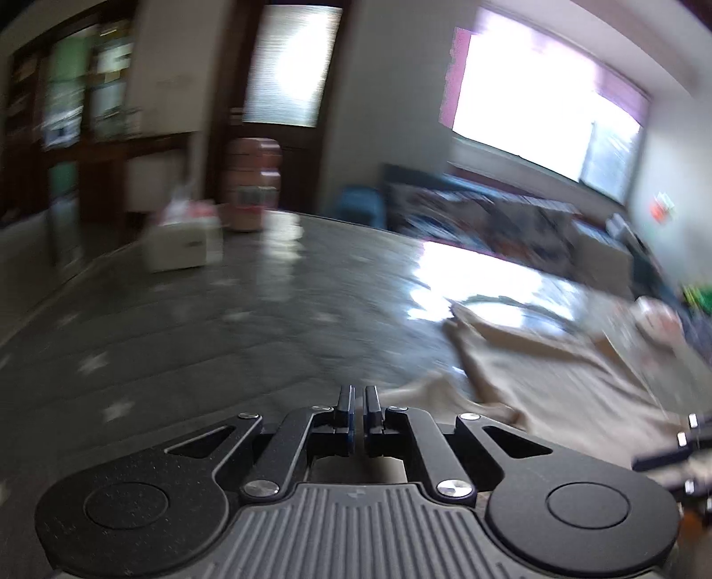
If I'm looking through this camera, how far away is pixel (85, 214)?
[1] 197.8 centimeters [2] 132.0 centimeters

[1] 197.8 centimeters

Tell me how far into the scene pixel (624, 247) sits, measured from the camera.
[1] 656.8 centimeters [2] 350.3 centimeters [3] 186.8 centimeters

[3] 186.8 centimeters

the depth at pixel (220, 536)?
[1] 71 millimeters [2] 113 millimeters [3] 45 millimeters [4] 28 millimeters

[3] 45 millimeters

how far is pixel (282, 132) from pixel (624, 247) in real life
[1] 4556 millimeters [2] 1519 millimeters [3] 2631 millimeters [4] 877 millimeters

[3] 2631 millimeters

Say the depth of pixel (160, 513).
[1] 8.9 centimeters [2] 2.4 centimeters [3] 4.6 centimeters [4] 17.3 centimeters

[3] 4.6 centimeters

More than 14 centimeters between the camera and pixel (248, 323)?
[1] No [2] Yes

[2] Yes

